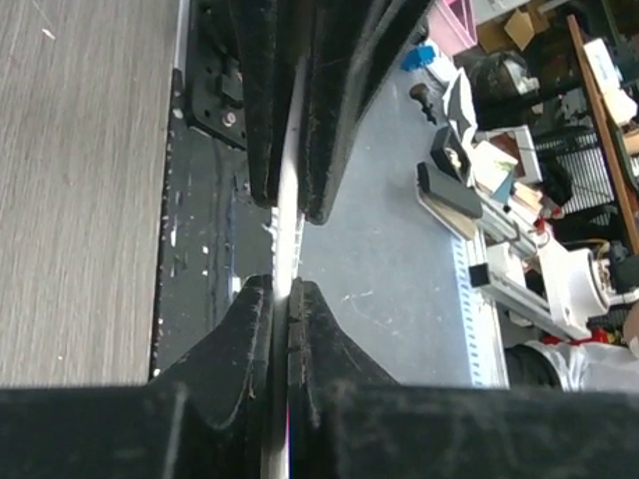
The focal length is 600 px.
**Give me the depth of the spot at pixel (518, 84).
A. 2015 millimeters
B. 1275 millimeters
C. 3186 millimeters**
C.

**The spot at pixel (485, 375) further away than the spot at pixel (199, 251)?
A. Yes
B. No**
A.

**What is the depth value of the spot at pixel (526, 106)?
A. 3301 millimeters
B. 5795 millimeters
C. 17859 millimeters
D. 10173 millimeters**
A.

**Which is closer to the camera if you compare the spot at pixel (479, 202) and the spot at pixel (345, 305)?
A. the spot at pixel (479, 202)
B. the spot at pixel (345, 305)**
B.

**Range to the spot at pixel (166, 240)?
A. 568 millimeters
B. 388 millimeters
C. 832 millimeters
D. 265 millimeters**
B.

